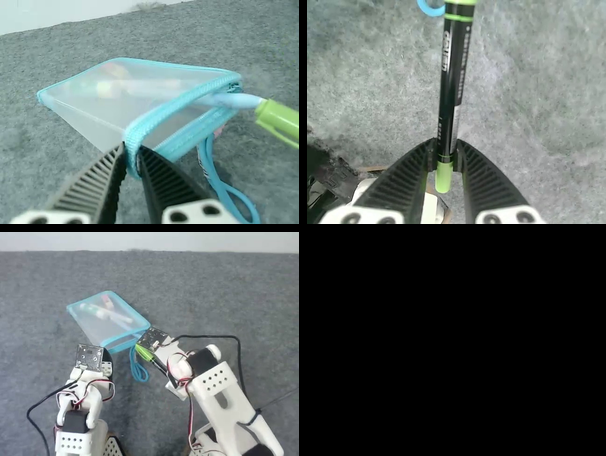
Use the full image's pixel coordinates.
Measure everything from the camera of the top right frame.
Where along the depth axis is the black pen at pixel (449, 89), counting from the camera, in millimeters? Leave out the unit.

101

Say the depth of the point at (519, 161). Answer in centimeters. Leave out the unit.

22.3

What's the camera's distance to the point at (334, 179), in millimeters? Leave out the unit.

222

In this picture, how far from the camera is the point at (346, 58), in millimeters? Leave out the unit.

184

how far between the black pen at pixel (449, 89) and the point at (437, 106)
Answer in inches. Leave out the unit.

4.0

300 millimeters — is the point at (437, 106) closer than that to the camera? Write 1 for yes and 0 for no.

1

